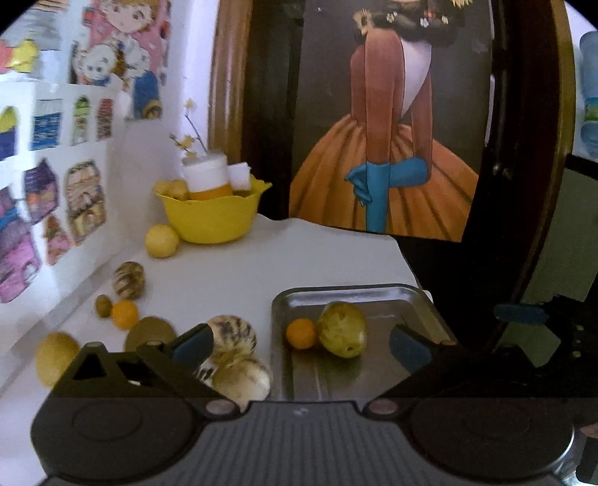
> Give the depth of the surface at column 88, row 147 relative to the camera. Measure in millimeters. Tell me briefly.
Approximately 268 mm.
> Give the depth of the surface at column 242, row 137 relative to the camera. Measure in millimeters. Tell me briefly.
Approximately 552 mm.
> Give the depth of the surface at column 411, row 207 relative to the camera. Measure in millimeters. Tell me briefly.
Approximately 805 mm.
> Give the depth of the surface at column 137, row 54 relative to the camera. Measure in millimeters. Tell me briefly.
Approximately 303 mm.
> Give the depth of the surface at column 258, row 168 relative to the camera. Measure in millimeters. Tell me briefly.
Approximately 772 mm.
